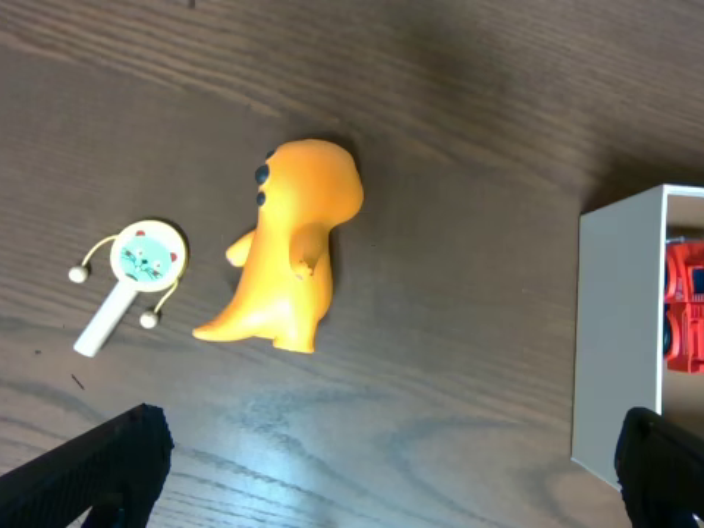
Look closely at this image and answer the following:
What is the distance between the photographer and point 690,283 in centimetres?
30.3

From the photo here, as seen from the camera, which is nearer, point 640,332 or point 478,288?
point 640,332

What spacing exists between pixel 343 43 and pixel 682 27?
0.283 metres

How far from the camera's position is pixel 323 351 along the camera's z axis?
1.144ft

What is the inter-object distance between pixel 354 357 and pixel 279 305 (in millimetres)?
85

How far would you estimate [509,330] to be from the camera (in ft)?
1.154

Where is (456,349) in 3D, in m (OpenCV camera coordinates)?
(0.078, 0.064, 0.350)

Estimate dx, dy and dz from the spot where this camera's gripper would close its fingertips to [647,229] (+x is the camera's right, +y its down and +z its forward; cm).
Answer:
(17.2, -5.5, 17.8)

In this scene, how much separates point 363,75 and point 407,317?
188 millimetres

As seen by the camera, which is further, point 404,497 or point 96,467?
point 404,497

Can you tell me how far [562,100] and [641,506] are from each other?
0.354m

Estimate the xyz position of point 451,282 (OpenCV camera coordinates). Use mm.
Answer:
(75, 14, 354)

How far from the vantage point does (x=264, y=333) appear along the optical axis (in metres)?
0.298

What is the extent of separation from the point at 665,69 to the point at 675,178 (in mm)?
91

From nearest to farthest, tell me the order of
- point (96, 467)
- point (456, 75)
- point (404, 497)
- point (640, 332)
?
point (96, 467) < point (640, 332) < point (404, 497) < point (456, 75)

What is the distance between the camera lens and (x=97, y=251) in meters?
0.352

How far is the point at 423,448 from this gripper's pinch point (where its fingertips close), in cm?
27.3

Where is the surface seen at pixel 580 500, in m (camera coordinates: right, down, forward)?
(0.171, 0.178, 0.343)

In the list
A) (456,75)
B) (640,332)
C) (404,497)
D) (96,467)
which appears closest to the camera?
(96,467)

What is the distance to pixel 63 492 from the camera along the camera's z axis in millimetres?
72

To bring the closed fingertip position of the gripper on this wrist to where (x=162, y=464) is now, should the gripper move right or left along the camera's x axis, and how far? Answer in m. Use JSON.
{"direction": "left", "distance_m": 0.045}

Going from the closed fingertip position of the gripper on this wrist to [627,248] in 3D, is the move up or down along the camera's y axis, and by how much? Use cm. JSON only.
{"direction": "up", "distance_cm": 4.4}

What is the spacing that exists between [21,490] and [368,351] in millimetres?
291

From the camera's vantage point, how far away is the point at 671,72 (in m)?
0.371

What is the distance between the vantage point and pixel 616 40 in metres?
0.372

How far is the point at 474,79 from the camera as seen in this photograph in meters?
0.367
